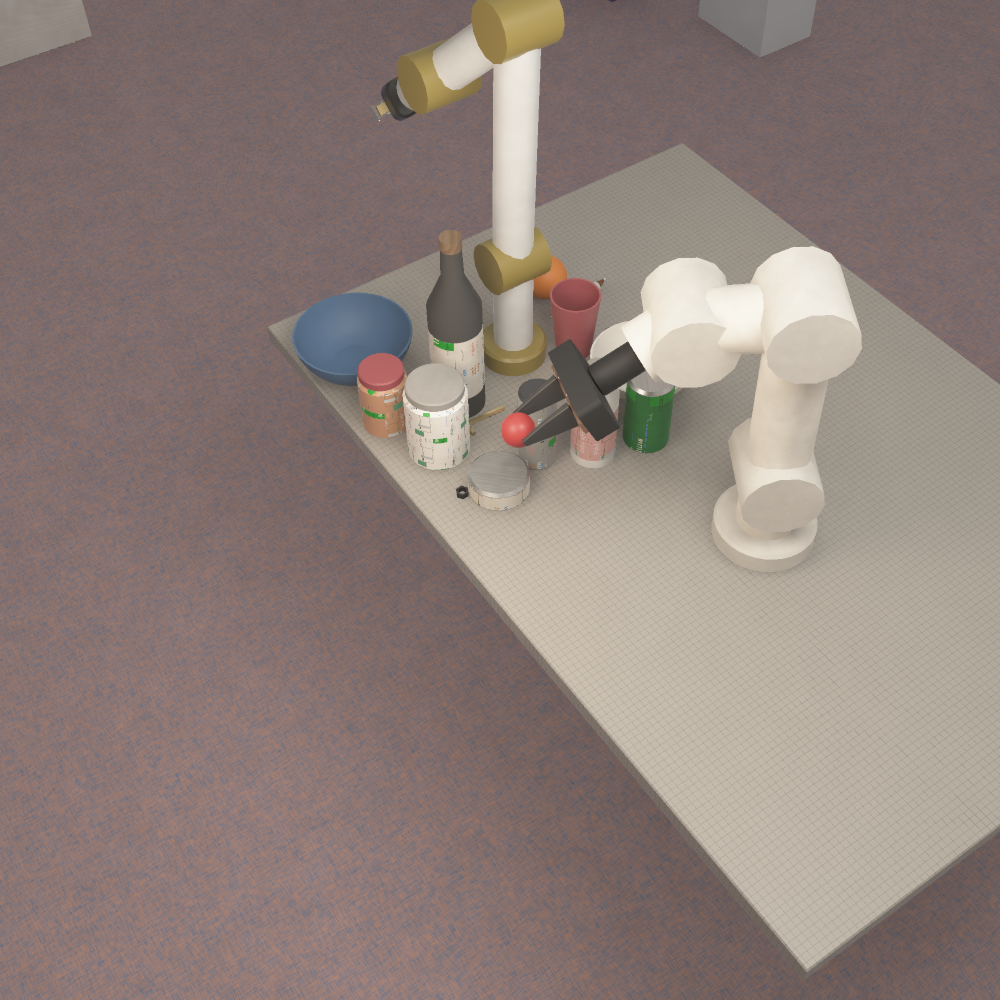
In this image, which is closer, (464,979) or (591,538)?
(591,538)

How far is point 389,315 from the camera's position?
1991 millimetres

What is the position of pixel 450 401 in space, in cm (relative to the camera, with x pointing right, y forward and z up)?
(-6.5, 174.8, 13.0)

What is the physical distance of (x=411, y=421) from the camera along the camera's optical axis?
178.1 centimetres

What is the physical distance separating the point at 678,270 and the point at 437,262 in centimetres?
68.4

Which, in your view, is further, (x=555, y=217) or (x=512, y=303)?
(x=555, y=217)

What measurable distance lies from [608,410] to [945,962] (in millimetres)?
1149

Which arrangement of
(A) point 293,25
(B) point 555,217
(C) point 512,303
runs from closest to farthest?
(C) point 512,303
(B) point 555,217
(A) point 293,25

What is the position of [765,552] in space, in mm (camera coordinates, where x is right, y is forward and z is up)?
(341, 1699, -68)

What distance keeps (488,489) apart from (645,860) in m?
0.786

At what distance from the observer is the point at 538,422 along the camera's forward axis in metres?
1.762

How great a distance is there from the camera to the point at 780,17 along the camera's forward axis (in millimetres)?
3661

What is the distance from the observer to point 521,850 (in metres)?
2.209

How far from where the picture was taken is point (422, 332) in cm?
202.5

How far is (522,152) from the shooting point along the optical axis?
167.2 cm

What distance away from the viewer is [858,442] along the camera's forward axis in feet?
6.119

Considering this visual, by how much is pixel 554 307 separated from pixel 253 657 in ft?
3.161

